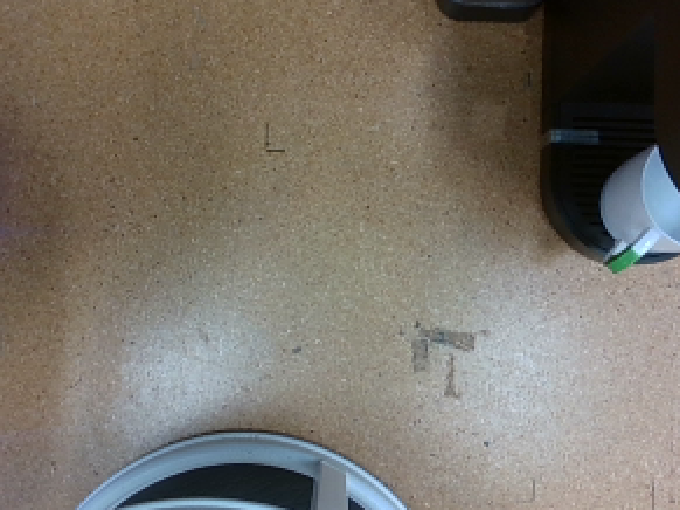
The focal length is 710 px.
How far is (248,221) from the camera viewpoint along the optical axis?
518mm

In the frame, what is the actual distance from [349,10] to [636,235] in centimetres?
25.5

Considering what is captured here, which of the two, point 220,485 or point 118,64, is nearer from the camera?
point 220,485

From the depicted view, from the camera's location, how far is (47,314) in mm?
517

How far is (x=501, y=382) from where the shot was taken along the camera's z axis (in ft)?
1.672

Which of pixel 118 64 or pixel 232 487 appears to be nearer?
pixel 232 487

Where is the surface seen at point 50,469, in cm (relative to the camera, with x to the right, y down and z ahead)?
(-20.6, 15.2, 51.1)

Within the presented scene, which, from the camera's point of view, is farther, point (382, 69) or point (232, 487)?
point (382, 69)

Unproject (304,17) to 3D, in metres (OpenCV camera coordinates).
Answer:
(-0.026, -0.173, 0.525)

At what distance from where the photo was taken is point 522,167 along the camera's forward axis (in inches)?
20.37

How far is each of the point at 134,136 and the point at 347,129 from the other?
155 millimetres

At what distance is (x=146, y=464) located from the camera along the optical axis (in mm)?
481

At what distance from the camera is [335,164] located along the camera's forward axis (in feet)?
1.705

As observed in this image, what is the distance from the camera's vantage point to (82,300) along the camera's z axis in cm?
51.7

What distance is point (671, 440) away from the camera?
0.506 m

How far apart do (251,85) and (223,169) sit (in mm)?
65

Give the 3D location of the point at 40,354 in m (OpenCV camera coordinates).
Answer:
(-0.214, 0.071, 0.516)

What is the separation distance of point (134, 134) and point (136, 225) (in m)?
0.066

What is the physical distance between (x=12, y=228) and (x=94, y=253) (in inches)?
2.44

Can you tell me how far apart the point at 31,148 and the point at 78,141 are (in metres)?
0.034

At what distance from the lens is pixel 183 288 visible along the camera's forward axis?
0.516 m
